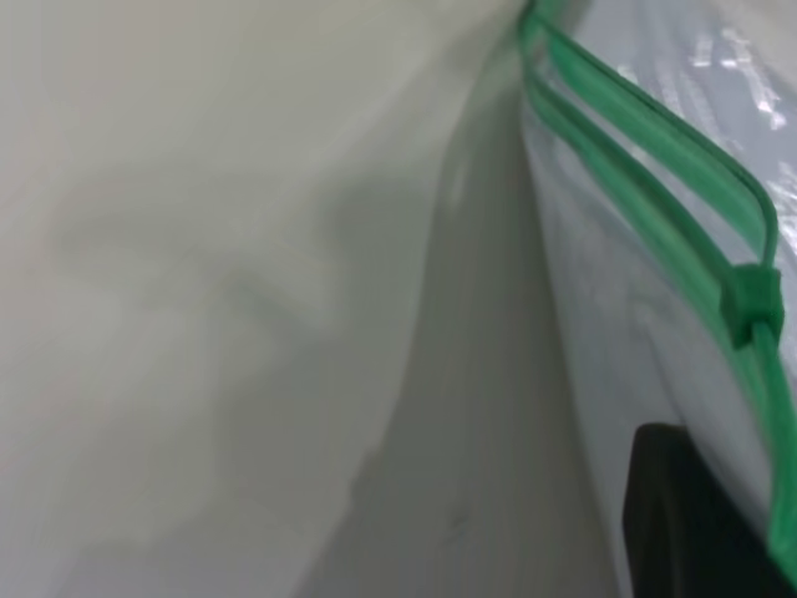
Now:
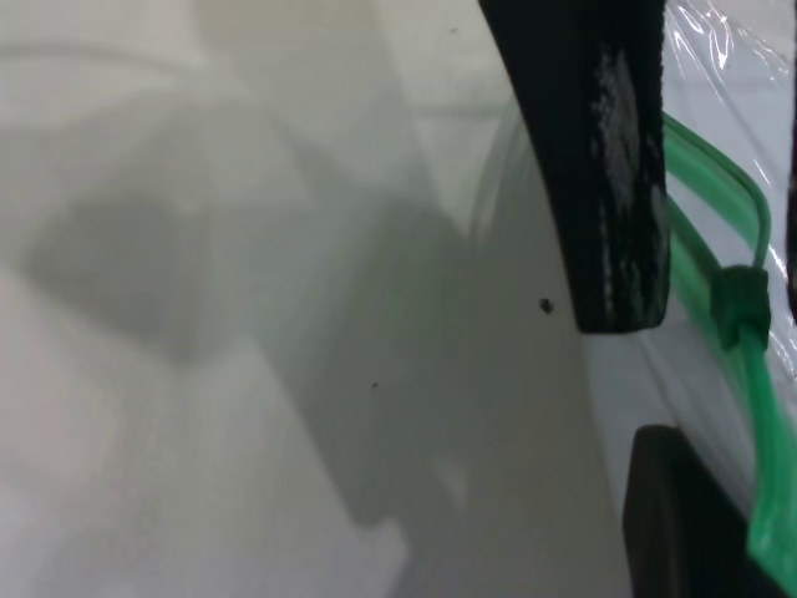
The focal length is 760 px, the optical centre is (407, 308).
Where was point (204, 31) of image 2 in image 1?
out of view
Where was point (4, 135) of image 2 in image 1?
out of view
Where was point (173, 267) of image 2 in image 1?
[469, 133]
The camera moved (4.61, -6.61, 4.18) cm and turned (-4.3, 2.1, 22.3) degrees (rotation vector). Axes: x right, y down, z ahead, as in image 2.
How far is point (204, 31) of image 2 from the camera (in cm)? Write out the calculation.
Match in image 1: out of view, so can't triangulate
Depth ≈ 25.1 cm
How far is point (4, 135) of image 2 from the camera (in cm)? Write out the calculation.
Match in image 1: out of view, so can't triangulate
Depth ≈ 20.8 cm
